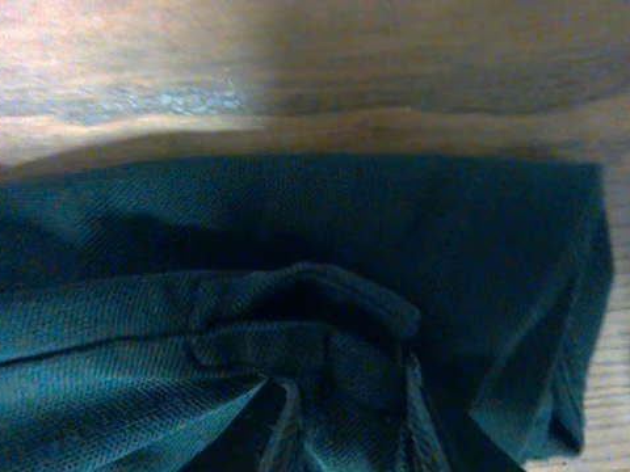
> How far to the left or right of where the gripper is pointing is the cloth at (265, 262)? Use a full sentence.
The TCP must translate sideways to align with the cloth at (265, 262), by 2 cm to the left.
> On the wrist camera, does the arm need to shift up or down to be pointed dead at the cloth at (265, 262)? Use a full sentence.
To line up on the cloth at (265, 262), the camera view shows the gripper should go up.
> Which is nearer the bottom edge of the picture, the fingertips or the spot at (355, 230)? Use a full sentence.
The fingertips are closer to the bottom edge than the spot at (355, 230).
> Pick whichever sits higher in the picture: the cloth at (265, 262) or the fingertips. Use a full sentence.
In the picture, the cloth at (265, 262) appears higher than the fingertips.
